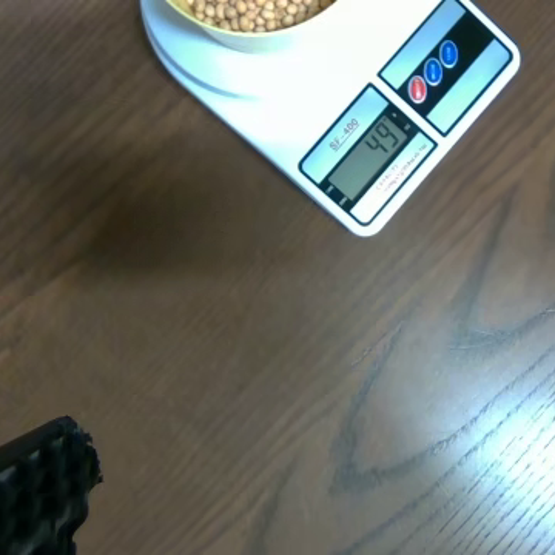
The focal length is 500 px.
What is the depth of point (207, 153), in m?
0.317
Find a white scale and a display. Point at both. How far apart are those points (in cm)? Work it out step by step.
White scale: pixel (355, 105), depth ≈ 29.7 cm
Display: pixel (383, 139), depth ≈ 29.9 cm
Difference in the image plane ≈ 2.6 cm
Depth difference = 29.9 - 29.7 = 0.2 cm
Distance = sqrt(difference in the image plane^2 + depth difference^2) = sqrt(2.6^2 + 0.2^2) = 2.6 cm
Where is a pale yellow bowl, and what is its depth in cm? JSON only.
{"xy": [242, 40], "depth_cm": 24.7}
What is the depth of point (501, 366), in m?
0.310
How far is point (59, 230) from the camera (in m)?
0.315
